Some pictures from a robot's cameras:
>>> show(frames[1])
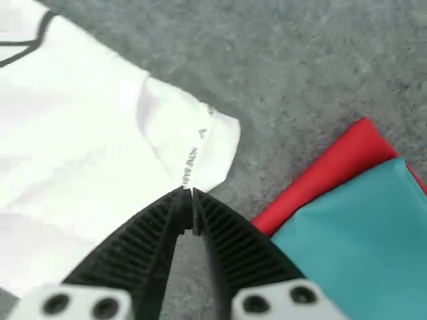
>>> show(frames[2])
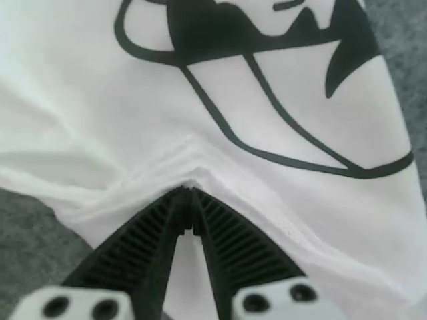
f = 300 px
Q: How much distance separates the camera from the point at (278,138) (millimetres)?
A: 119 millimeters.
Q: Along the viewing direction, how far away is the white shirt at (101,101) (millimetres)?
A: 114 millimeters.
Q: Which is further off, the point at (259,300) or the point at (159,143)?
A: The point at (159,143).
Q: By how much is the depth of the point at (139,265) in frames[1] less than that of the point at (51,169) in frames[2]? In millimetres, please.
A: 33 millimeters.
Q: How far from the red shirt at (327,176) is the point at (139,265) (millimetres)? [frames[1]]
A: 146 millimeters.
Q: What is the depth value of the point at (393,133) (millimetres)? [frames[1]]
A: 201 millimeters.
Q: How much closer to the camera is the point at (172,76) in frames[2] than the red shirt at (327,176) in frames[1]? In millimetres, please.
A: 85 millimeters.
